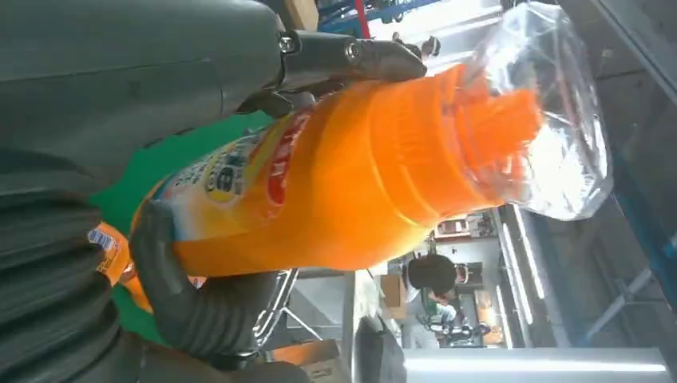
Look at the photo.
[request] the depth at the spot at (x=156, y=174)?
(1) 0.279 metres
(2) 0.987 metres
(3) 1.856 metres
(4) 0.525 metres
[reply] (4)
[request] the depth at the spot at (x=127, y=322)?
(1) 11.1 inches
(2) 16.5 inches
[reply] (2)
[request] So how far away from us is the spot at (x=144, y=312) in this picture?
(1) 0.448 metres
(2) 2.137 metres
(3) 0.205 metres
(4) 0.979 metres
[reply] (1)
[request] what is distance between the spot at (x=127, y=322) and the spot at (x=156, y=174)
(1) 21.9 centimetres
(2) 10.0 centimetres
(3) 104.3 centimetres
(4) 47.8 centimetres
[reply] (1)
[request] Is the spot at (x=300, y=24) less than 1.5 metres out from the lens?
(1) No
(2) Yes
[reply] (2)
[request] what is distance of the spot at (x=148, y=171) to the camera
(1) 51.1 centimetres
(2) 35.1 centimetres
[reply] (1)
